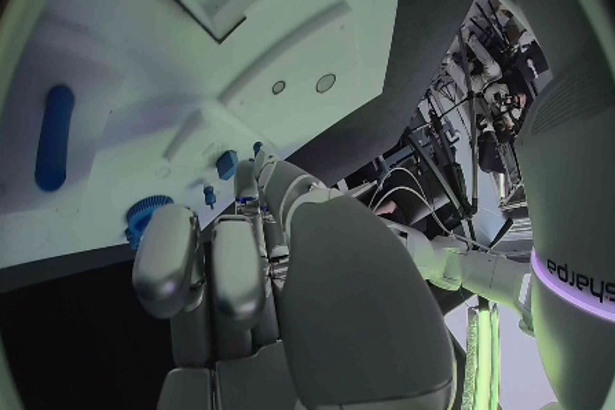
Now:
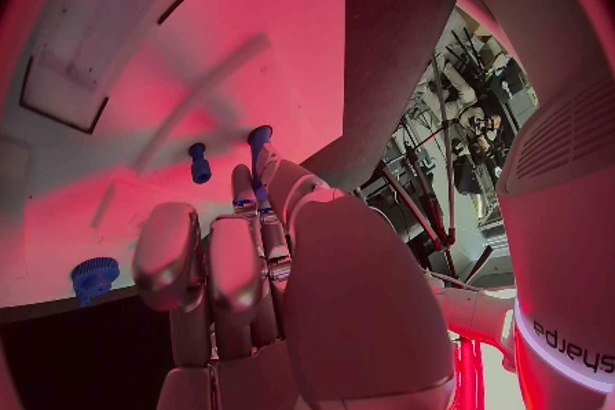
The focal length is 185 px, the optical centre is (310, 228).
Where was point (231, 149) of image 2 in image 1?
[304, 90]
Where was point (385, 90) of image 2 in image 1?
[420, 56]
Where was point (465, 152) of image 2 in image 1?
[489, 128]
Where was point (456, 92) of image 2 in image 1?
[480, 66]
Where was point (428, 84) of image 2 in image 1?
[452, 56]
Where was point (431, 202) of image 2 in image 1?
[455, 171]
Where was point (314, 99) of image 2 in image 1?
[368, 58]
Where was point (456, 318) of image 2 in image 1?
[476, 279]
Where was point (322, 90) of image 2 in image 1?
[375, 50]
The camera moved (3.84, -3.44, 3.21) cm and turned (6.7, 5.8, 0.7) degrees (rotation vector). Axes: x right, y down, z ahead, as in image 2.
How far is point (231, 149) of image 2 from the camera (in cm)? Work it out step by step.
In image 1: (304, 90)
Lens distortion: too large to triangulate
Depth by eye ≈ 13.5 cm
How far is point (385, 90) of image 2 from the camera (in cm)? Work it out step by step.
In image 1: (420, 56)
Lens distortion: too large to triangulate
Depth by eye ≈ 19.3 cm
